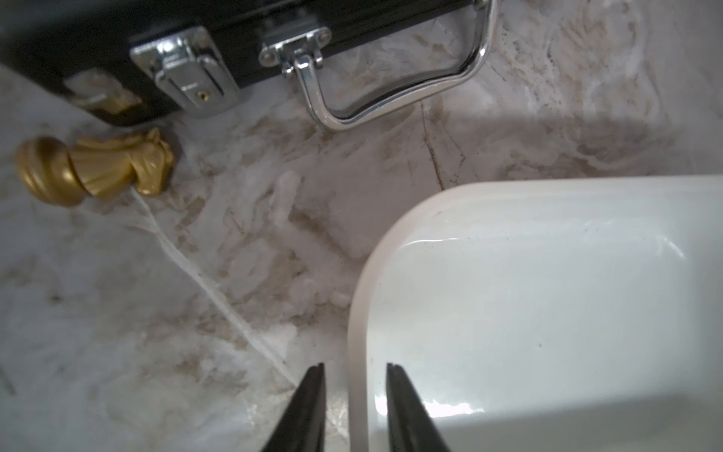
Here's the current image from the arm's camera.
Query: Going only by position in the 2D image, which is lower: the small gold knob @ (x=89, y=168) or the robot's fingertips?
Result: In the 2D image, the robot's fingertips appear lower than the small gold knob @ (x=89, y=168).
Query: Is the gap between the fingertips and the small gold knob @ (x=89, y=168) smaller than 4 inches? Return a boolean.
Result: false
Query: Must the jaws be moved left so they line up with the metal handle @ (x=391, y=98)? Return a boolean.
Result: false
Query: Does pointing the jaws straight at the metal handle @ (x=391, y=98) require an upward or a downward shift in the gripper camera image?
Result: Looks like up.
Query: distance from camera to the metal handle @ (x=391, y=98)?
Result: About 5.7 inches.
